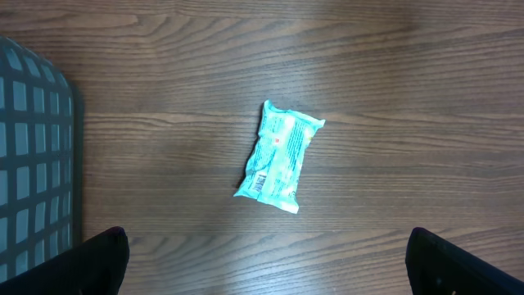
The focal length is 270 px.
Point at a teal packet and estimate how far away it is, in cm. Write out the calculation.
Location: (288, 128)
Edges: (265, 203), (295, 111)
Size in pixels = sqrt((295 - 265)**2 + (203 - 111)**2) = 97 px
Physical size ~ 12.1 cm
Depth = focal length * physical size / size in pixels = 270 * 12.1 / 97 = 33.7 cm
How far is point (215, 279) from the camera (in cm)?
35.9
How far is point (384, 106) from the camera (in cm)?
36.2
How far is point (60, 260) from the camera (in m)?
0.070
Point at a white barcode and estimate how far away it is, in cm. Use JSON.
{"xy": [260, 179], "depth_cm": 32.9}
